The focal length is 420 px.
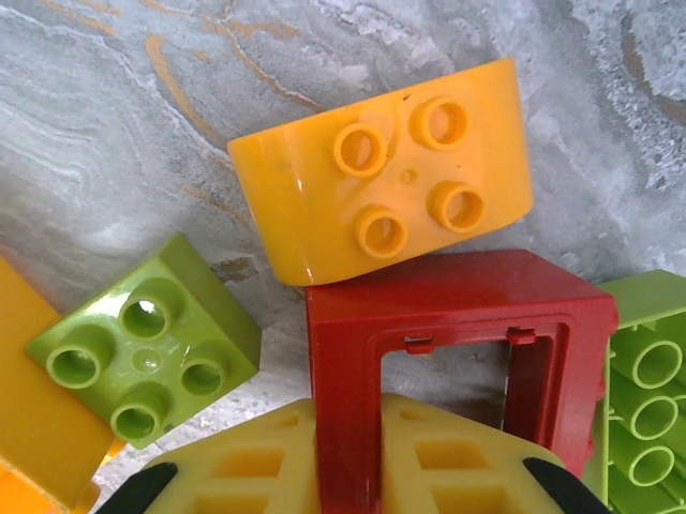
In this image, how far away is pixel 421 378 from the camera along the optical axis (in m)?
0.116

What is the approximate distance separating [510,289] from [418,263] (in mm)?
22

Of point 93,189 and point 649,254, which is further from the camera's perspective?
point 649,254

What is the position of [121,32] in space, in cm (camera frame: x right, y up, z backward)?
(-4.4, 4.4, -8.1)

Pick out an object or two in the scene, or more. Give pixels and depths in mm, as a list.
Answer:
- orange rounded brick (385, 182): 77 mm

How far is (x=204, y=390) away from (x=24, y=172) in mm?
58

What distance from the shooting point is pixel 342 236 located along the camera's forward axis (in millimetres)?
80

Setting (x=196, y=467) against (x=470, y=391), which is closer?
(x=196, y=467)

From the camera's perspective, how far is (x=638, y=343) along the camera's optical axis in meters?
0.098

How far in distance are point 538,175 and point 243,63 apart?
0.074 meters

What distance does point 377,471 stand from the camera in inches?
3.27

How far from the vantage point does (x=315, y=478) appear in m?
0.075

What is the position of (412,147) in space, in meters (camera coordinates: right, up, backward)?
(0.012, 0.020, -0.077)

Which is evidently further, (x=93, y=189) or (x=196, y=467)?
(x=93, y=189)

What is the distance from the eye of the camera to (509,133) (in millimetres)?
81

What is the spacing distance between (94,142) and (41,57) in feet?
0.057

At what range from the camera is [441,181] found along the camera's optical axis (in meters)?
0.080

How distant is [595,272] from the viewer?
114mm
